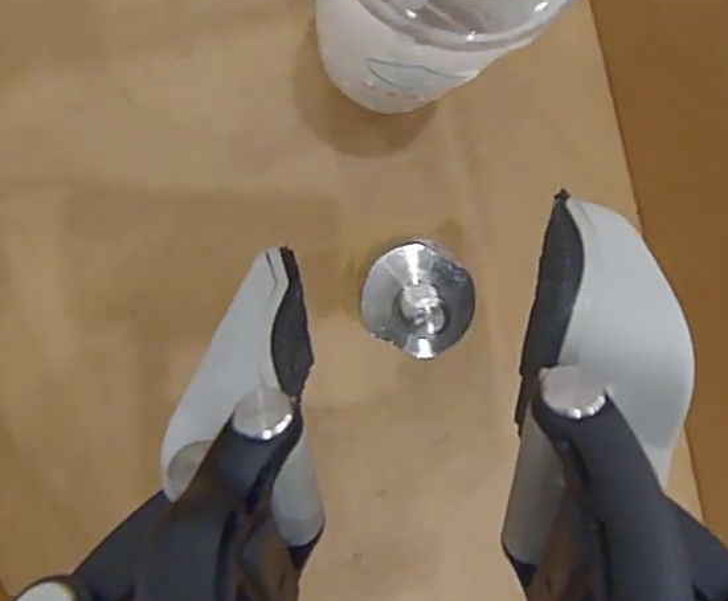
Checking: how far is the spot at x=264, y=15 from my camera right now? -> 16.5 cm
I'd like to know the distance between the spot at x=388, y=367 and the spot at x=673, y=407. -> 10.1 cm
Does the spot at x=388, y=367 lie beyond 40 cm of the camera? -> no
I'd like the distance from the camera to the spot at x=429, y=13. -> 7.7 cm
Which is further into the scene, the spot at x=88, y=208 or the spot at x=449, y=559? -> the spot at x=449, y=559
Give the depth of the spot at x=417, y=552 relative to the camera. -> 19.8 cm
